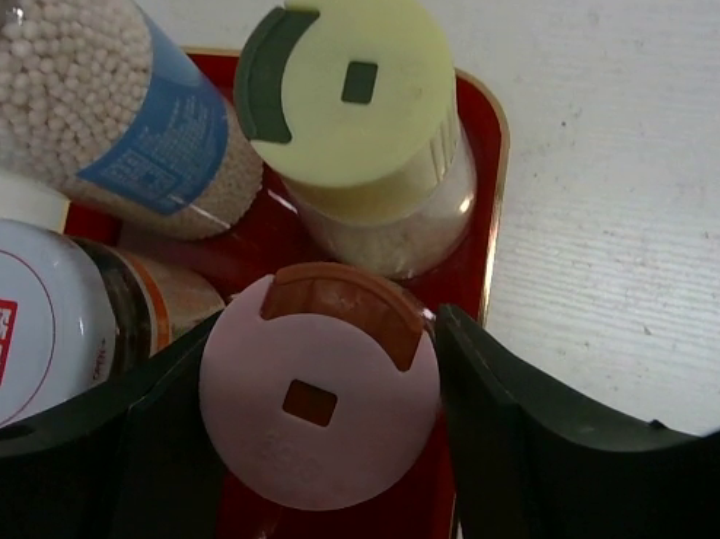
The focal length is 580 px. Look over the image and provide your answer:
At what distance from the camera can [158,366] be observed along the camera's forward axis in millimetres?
104

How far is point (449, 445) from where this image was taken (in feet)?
0.435

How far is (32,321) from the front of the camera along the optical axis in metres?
0.133

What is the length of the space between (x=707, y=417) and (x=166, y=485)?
184mm

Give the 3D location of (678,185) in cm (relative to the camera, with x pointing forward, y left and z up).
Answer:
(20.9, -11.7, 3.1)

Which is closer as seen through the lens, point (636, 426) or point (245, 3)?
point (636, 426)

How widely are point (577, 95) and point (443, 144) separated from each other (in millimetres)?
123

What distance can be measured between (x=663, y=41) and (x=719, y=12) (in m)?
0.024

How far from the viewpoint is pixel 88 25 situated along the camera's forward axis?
0.119m

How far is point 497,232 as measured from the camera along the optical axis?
21.7cm

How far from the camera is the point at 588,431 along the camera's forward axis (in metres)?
0.070

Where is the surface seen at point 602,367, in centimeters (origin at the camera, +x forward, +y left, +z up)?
(20.5, -8.6, -3.5)

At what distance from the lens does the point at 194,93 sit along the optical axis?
0.550 ft

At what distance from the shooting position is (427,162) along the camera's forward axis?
122 millimetres

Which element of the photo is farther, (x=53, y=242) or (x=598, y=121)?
(x=598, y=121)

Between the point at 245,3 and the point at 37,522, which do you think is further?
the point at 245,3

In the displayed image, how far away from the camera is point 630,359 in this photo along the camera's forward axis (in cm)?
20.4

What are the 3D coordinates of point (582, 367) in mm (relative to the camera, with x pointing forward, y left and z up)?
(206, -80, -35)

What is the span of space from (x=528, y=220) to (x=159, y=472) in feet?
0.544

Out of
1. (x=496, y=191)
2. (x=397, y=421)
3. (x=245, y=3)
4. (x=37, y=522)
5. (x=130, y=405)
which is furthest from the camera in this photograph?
(x=245, y=3)

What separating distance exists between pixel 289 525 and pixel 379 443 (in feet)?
0.420

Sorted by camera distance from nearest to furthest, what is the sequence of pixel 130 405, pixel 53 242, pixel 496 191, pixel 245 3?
pixel 130 405 < pixel 53 242 < pixel 496 191 < pixel 245 3

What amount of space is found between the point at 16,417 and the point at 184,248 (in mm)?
111
